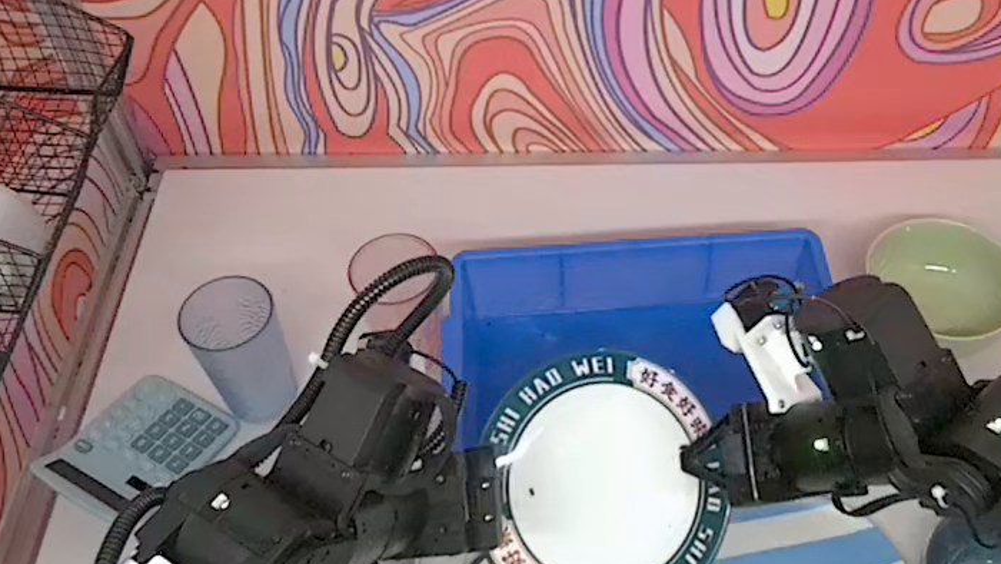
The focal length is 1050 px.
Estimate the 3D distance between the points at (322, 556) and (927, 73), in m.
0.94
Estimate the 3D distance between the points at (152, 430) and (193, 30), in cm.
44.4
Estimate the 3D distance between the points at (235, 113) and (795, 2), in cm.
65.4
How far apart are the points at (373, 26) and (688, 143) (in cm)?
39.7
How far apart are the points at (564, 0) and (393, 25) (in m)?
0.19
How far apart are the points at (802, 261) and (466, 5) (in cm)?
45.1
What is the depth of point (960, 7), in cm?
114.0
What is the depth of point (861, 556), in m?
0.92
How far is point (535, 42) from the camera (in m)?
1.17
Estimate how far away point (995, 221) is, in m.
1.18
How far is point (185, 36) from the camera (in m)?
1.15
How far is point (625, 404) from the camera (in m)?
0.78
